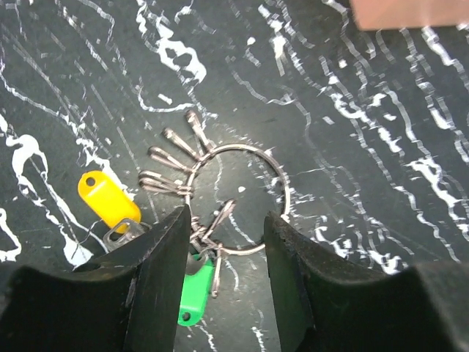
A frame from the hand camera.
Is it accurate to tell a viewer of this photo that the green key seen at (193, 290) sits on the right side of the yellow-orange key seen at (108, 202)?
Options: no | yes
yes
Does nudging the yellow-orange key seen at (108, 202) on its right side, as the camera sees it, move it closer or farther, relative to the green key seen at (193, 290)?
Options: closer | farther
farther
